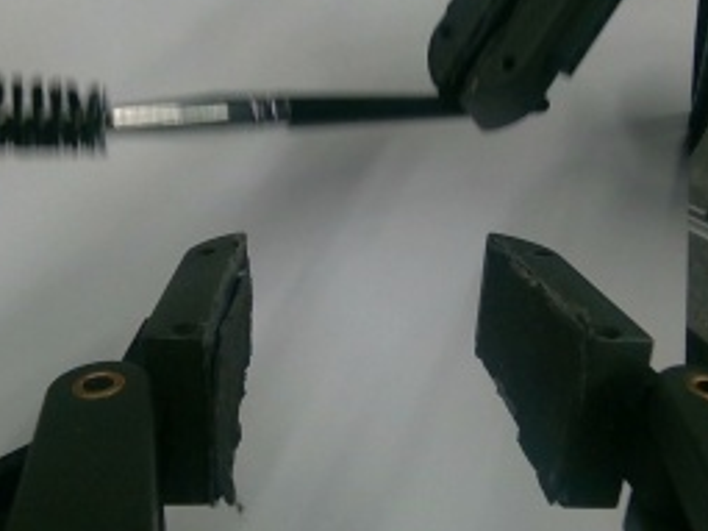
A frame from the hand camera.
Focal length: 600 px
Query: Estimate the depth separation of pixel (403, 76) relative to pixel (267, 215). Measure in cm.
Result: 7.2 centimeters
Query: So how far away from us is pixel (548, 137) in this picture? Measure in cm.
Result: 29.8 centimeters
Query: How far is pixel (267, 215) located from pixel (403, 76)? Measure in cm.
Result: 11.8 centimeters
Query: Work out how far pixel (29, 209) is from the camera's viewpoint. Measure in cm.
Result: 19.7 centimeters
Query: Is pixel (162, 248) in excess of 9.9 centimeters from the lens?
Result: Yes
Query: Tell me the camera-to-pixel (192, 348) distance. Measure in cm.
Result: 7.1 centimeters
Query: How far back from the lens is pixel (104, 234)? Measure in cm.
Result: 20.0 centimeters
